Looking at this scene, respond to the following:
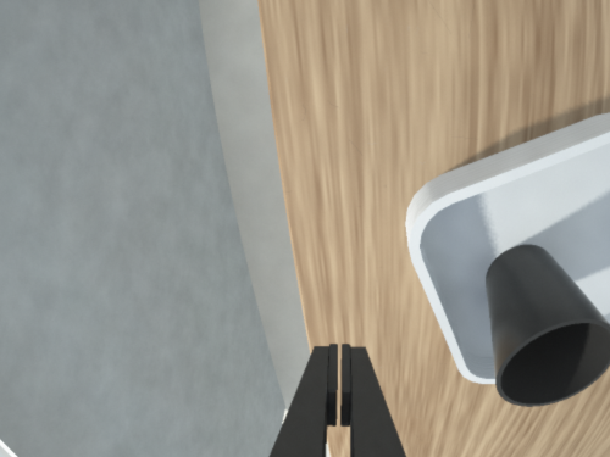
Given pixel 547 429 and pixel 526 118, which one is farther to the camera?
pixel 547 429

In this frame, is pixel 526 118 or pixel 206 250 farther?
pixel 206 250

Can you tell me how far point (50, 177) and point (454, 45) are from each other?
457 millimetres

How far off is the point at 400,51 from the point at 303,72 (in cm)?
5.7

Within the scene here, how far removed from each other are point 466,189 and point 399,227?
0.201 feet

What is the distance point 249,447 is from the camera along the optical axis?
106.1cm

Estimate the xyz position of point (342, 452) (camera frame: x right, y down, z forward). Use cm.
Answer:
(4.1, 26.9, 42.8)

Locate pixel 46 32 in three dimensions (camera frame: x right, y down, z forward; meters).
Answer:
(-0.324, -0.236, 0.385)

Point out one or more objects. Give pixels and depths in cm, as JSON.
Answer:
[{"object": "cup", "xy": [533, 311], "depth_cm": 19.0}, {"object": "tray", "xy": [553, 212], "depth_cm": 23.4}]

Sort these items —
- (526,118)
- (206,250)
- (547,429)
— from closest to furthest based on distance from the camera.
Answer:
(526,118) → (547,429) → (206,250)

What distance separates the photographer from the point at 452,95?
212 mm

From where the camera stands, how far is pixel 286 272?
1.144 metres

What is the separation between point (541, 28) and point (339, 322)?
254mm

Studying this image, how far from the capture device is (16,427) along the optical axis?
0.330 meters

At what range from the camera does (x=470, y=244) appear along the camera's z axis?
0.257 meters

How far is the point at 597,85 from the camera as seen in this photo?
0.189 metres

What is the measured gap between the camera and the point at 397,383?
345 mm

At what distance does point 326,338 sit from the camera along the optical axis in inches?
12.82
